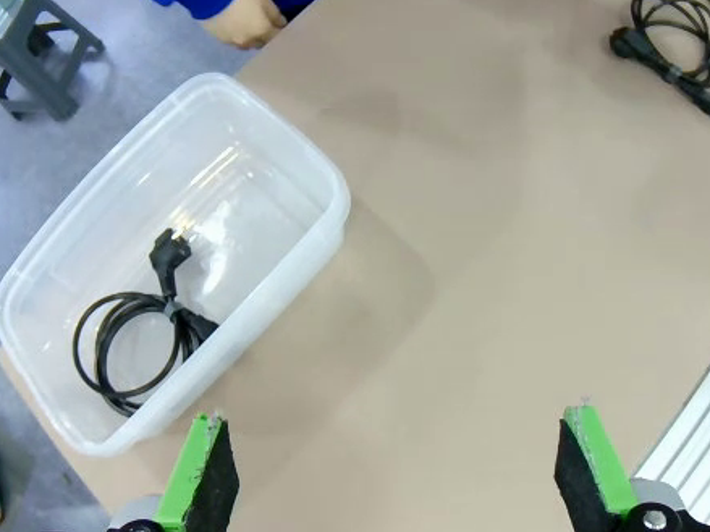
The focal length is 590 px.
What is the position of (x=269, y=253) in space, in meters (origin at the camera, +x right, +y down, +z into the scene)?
(-0.086, -0.013, 0.586)

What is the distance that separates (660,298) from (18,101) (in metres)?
2.052

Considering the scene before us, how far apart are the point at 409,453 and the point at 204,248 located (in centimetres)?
29.2

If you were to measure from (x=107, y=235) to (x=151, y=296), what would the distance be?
81 mm

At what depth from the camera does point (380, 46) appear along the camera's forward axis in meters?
0.641

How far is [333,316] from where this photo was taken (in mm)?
564

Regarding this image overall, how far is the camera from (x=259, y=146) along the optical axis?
0.575 meters

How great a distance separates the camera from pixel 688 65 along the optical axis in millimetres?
580

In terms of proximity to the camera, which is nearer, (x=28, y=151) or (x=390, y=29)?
(x=390, y=29)

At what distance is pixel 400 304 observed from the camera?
0.557m

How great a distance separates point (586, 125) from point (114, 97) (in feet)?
5.543

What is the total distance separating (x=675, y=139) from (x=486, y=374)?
329 mm

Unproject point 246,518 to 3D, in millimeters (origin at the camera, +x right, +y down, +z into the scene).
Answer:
(-107, 241, 522)

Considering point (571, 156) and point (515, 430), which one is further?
point (571, 156)

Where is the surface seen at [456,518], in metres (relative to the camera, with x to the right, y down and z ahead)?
(0.090, 0.230, 0.495)

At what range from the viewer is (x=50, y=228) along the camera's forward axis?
0.514 meters

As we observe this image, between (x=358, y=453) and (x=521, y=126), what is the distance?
1.213 ft

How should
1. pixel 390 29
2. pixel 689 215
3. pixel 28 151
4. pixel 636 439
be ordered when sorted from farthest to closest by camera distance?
1. pixel 28 151
2. pixel 390 29
3. pixel 689 215
4. pixel 636 439

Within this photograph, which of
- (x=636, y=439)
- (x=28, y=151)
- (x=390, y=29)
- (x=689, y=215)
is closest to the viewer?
(x=636, y=439)

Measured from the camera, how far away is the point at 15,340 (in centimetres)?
49.7

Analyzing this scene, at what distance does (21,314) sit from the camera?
1.714ft

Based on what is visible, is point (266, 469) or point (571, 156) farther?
point (571, 156)

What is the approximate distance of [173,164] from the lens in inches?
22.52
